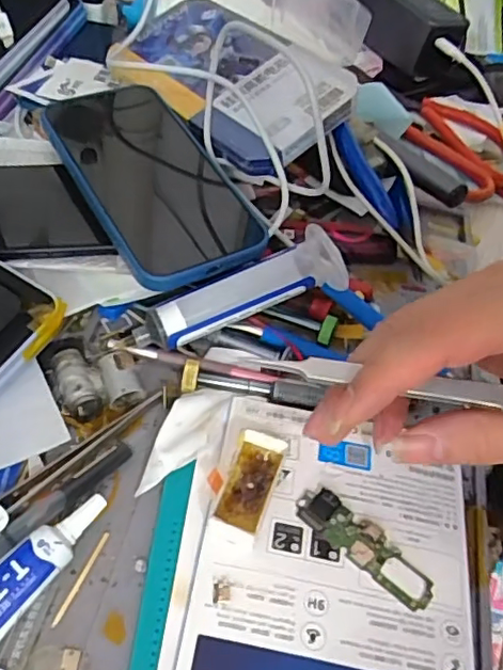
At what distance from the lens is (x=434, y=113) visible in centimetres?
51.5

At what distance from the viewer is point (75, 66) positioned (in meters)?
0.465

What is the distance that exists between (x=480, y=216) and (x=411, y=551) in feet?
0.942

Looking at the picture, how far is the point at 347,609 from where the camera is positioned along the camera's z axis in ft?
0.816

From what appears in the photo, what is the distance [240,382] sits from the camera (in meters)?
0.322

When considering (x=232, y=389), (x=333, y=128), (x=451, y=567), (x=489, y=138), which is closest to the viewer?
(x=451, y=567)

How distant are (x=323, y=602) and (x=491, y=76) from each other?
1.559ft

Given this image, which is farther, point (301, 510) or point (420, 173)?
point (420, 173)

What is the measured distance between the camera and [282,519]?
271 mm

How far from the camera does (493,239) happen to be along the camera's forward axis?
0.448 metres

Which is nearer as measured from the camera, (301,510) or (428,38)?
(301,510)

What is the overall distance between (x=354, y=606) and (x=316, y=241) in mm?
188

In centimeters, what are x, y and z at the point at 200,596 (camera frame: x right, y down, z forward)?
(-2.1, 10.7, 24.7)

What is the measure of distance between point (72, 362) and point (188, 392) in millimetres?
61

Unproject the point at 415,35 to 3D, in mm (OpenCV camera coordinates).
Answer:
(139, -255, 525)

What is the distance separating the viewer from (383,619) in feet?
0.815

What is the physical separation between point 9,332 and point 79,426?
0.189 ft

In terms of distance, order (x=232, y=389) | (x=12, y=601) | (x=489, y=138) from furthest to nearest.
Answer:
(x=489, y=138) → (x=232, y=389) → (x=12, y=601)

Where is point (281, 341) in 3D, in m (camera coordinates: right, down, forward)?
(0.016, 0.004, 0.340)

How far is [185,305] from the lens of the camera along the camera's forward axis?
0.319 meters

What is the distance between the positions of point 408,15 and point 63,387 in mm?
443

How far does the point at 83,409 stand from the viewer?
0.292 meters
